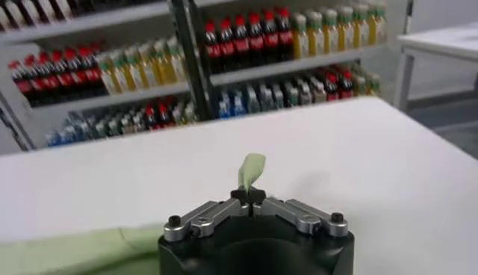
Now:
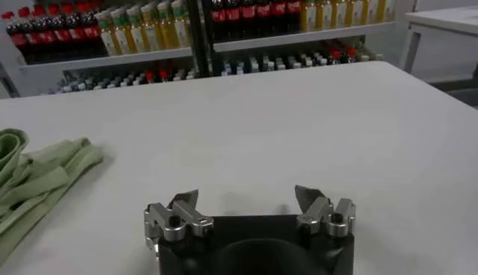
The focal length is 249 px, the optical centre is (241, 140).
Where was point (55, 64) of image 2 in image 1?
[59, 107]
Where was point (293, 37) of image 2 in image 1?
[288, 66]
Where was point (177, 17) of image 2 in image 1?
[173, 55]
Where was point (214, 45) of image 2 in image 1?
[211, 78]
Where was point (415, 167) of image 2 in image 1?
[412, 234]
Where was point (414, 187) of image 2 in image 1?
[412, 262]
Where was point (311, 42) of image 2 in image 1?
[306, 69]
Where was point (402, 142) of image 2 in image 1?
[398, 201]
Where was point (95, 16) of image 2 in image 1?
[95, 58]
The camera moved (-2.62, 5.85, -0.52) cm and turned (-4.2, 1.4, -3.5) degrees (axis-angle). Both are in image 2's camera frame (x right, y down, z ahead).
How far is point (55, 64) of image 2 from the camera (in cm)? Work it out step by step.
In image 1: (59, 107)
Lens distortion: small
Without the rotation = (59, 107) rotated by (4.2, -1.4, 3.5) degrees = (50, 76)
Disparity in y = 76 − 64 = 12 px
Pixels from centre = 76 − 140 = -64 px
Depth = (focal length × move down − pixels from centre × move ahead) ÷ disparity = (249 × 5.85 − (-64) × (-0.52)) ÷ 12 = (1456.65 − 33.28) ÷ 12 = 1423.37 ÷ 12 = 118.6 cm
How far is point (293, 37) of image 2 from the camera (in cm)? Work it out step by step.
In image 1: (288, 66)
Lens distortion: small
Without the rotation = (288, 66) rotated by (4.2, -1.4, 3.5) degrees = (288, 49)
Disparity in y = 49 − 37 = 12 px
Pixels from centre = 49 − 140 = -91 px
Depth = (focal length × move down − pixels from centre × move ahead) ÷ disparity = (249 × 5.85 − (-91) × (-0.52)) ÷ 12 = (1456.65 − 47.32) ÷ 12 = 1409.33 ÷ 12 = 117.4 cm
